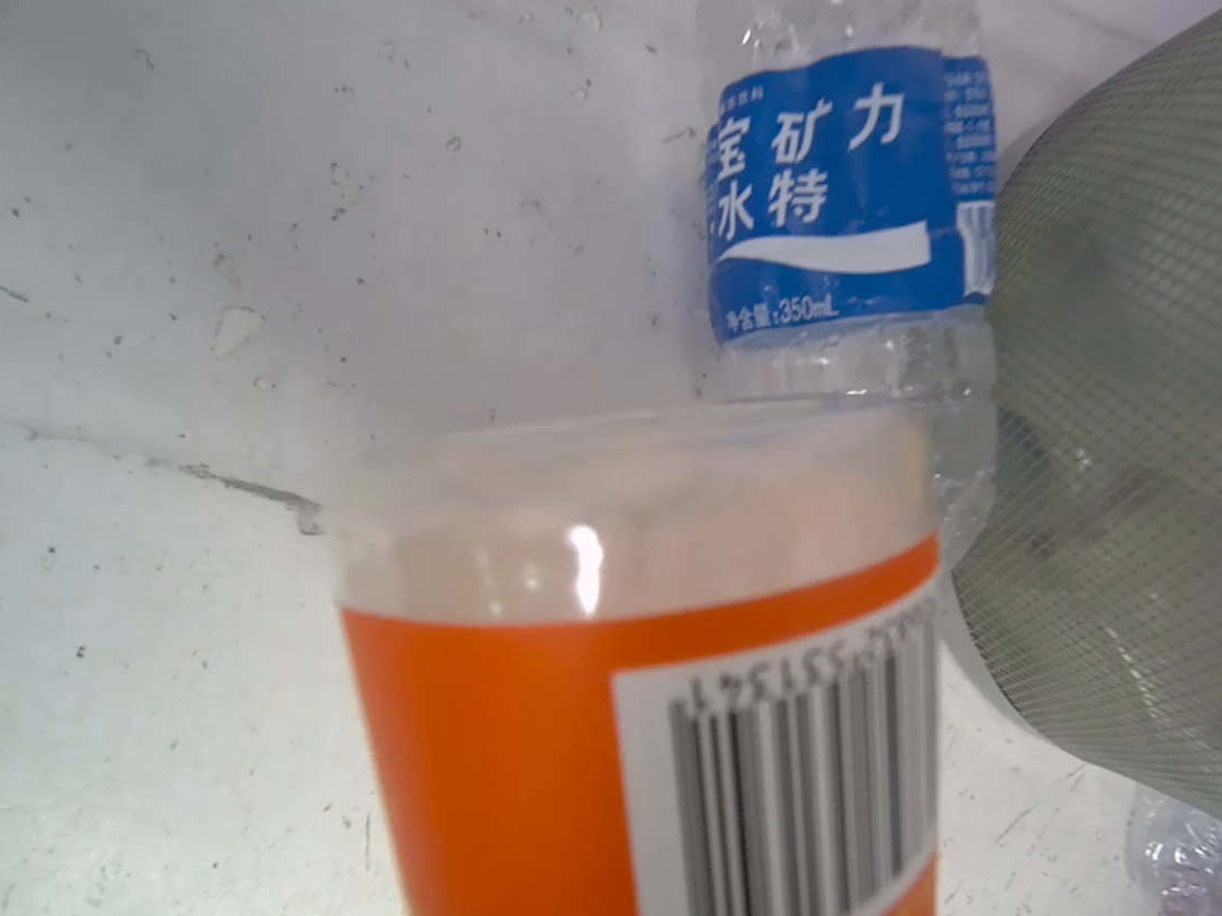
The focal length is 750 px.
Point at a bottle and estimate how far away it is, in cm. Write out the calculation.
Pixel: (853, 135)
Opposite edges: (708, 237), (994, 232)
Apparent size = √((994 − 708)² + (237 − 232)²) = 286 px
Physical size ≈ 6.1 cm
Depth = focal length × physical size / apparent size = 750 × 6.1 / 286 = 16.0 cm
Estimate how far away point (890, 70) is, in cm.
14.5
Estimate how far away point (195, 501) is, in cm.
15.7
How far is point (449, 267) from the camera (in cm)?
17.3
